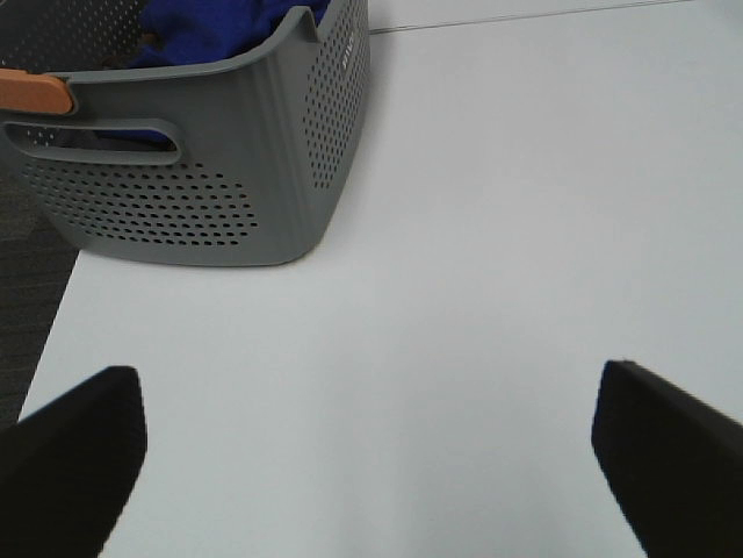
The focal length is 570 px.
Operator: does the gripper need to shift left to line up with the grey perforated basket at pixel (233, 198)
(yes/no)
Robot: yes
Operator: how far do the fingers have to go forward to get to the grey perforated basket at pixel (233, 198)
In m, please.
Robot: 0.287 metres forward.
